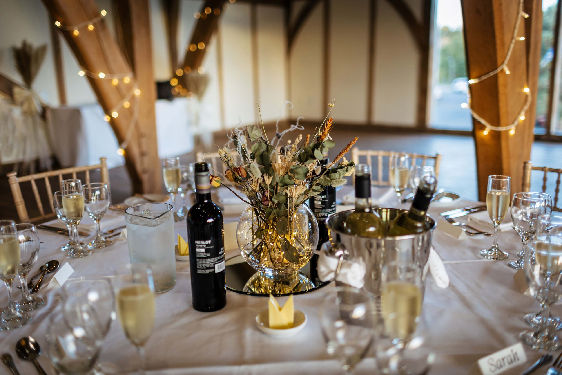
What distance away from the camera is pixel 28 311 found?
1119mm

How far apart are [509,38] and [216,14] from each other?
230 inches

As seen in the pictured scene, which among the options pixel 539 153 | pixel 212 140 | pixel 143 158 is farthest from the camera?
pixel 212 140

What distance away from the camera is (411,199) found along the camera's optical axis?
1.93m

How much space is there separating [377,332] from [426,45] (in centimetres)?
857

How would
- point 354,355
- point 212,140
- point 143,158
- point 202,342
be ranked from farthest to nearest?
point 212,140 → point 143,158 → point 202,342 → point 354,355

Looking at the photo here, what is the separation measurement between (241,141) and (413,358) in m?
0.65

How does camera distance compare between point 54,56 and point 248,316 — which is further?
point 54,56

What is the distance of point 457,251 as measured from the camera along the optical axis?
145 centimetres

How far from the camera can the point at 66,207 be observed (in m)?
1.47

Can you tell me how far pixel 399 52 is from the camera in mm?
8633

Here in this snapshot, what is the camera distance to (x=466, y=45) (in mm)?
2627

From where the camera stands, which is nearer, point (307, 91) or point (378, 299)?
point (378, 299)

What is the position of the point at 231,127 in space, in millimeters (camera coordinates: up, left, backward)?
(1368, 1120, -9875)

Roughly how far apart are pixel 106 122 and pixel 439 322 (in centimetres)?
589

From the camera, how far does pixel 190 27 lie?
841cm

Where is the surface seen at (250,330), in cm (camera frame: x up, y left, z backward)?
(-33, 7, -99)

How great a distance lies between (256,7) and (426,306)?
9.47m

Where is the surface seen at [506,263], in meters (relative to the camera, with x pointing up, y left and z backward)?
(-0.23, -0.70, -1.34)

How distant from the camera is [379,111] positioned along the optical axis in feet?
30.2

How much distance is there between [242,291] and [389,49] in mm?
8489

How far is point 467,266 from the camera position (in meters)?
1.34
